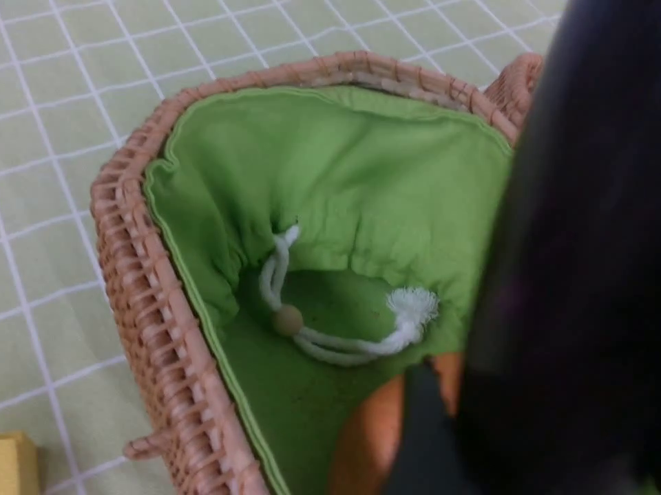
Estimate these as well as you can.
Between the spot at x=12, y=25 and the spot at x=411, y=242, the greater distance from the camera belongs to the spot at x=12, y=25.
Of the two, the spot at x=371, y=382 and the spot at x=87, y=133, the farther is the spot at x=87, y=133.
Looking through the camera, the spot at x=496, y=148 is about 25.3 centimeters away.
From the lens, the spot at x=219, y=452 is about 17.1 centimeters away.
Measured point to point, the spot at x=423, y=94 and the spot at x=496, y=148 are 3.9 centimeters apart.
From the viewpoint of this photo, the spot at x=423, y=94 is 26.5 centimeters away.
